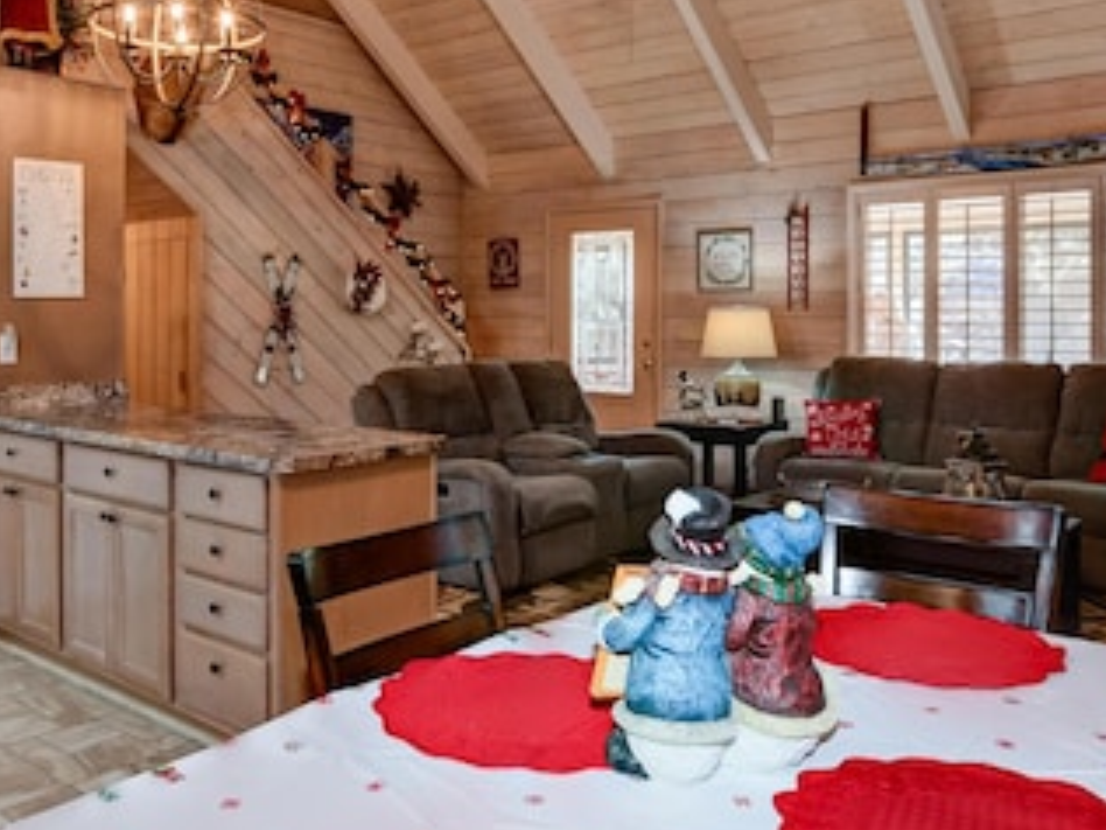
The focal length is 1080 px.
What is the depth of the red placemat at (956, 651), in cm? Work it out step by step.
Opposite edges: (816, 629), (1065, 667)
Actual size ≈ 38.4 cm
Size in the image = √((1065 - 816)² + (667 - 629)²) = 252 px
Depth = focal length · actual size / size in the image = 1080 · 38.4 / 252 = 164.6 cm
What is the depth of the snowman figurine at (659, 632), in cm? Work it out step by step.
Opposite edges: (670, 492), (667, 780)
Actual size ≈ 30.5 cm
Size in the image = √((670 - 667)² + (780 - 492)²) = 288 px
Depth = focal length · actual size / size in the image = 1080 · 30.5 / 288 = 114.4 cm
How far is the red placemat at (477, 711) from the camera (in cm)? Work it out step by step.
Opposite edges: (372, 706), (608, 714)
Actual size ≈ 29.2 cm
Size in the image = √((608 - 372)² + (714 - 706)²) = 236 px
Depth = focal length · actual size / size in the image = 1080 · 29.2 / 236 = 133.6 cm
